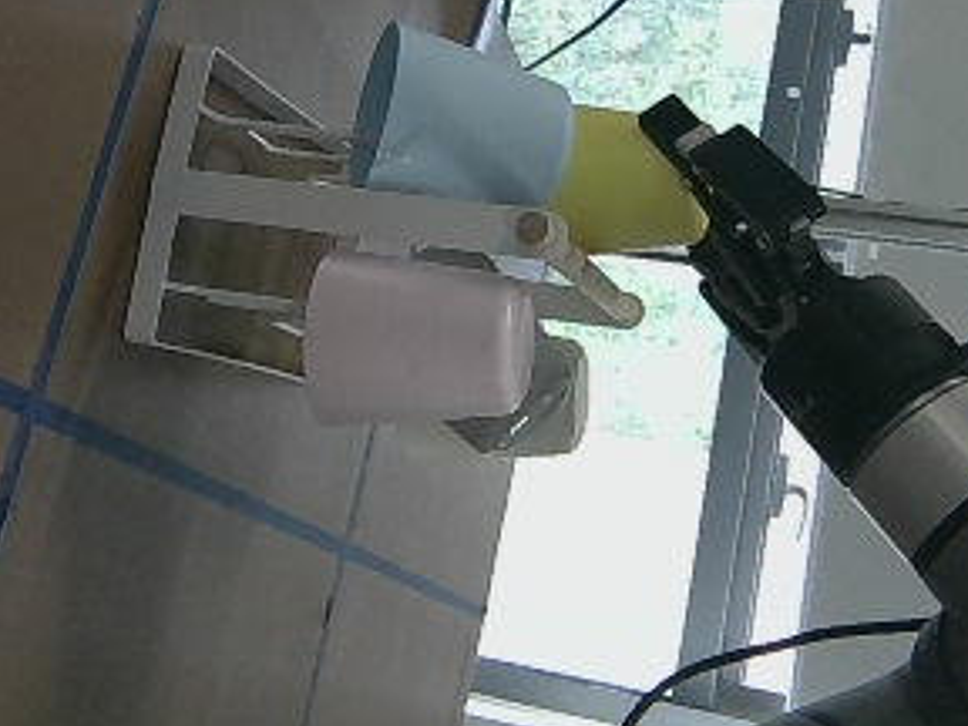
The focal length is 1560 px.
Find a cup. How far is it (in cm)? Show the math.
Pixel: (452, 122)
Endpoints: (359, 100), (570, 157)
Span in pixels = √((570 - 359)² + (157 - 100)²) = 219 px
Physical span ≈ 9.4 cm
Depth = focal length · physical span / span in pixels = 1560 · 9.4 / 219 = 67.0 cm
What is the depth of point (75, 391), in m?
0.624
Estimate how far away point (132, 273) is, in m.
0.658
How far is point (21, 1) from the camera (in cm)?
55.5
